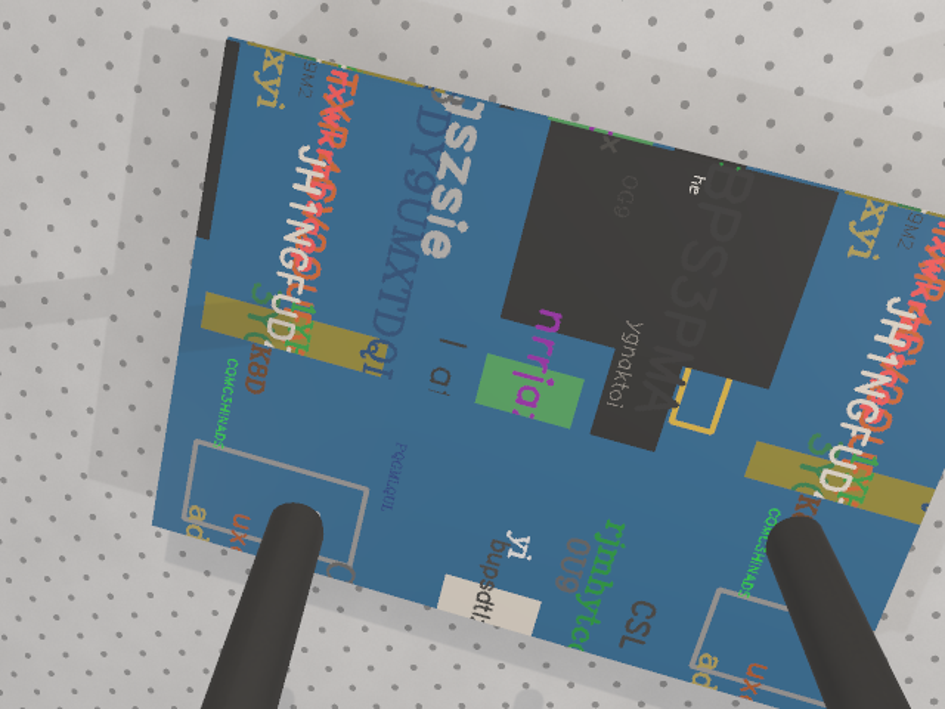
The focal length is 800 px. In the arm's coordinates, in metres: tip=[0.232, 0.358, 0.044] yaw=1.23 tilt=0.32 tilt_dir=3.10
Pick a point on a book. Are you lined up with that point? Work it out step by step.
Book: pixel (550, 368)
Spot straight below the gripper: (557, 378)
Error right in the picture ≈ -0.002 m
Error up in the picture ≈ 0.003 m
Picture right, in the arm's axes = (cos(yaw), sin(yaw)) = (cos(1.23), sin(1.23)) = (0.334, 0.942)
Picture up, in the arm's axes = (-sin(yaw), cos(yaw)) = (-0.942, 0.334)
Move = error right × picture right + error up × picture up = -0.002 × (0.334, 0.942) + 0.003 × (-0.942, 0.334) = (-0.003, -0.001) m
Goal = tip + move = (0.232, 0.358) + (-0.003, -0.001) = (0.229, 0.357) m
Distance to move = √((-0.003)² + (-0.001)²) = 0.003 m
Lined up (within 0.02 m)? 0.003 < 0.02, so yes
